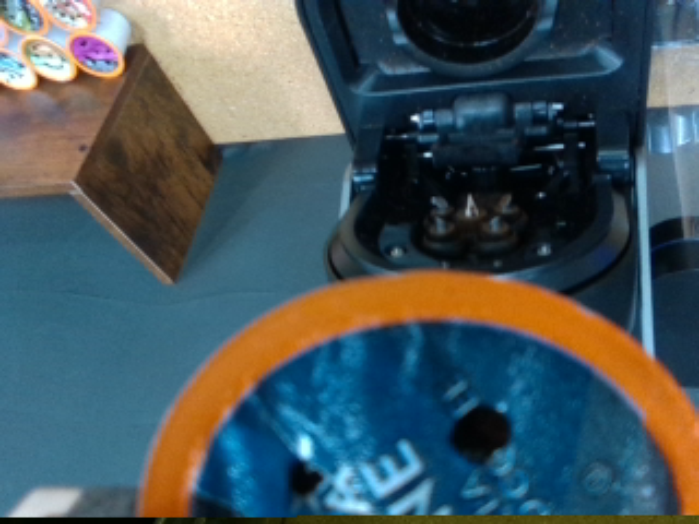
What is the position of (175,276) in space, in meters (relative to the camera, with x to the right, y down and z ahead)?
(-0.183, 0.015, 0.663)

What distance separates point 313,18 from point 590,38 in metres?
0.10

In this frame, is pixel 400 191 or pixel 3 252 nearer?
pixel 400 191

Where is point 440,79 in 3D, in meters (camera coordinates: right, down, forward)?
(0.031, -0.070, 0.260)

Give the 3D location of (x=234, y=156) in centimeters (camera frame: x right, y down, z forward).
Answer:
(-13.8, -11.5, 73.4)

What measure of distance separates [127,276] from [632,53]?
55.3cm

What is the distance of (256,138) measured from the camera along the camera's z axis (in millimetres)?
723

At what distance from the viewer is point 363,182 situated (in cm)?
27.1

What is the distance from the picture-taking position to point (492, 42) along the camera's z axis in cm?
24.8

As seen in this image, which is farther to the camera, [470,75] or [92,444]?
[92,444]

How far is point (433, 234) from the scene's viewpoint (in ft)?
0.75

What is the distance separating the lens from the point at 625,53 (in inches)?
9.15

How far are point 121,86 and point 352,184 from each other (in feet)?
1.36

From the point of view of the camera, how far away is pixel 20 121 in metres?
0.62

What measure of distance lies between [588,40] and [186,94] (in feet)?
1.71

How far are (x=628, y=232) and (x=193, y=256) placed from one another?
0.52 meters

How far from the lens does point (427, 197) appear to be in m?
0.27

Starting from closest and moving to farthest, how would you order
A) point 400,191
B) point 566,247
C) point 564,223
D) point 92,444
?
point 566,247 → point 564,223 → point 400,191 → point 92,444

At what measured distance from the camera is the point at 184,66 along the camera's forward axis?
2.135 ft

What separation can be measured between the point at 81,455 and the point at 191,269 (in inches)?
7.57

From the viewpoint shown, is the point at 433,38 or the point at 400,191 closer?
the point at 433,38

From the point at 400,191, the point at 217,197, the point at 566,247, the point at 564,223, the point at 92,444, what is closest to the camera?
the point at 566,247

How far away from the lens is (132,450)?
55.0 cm
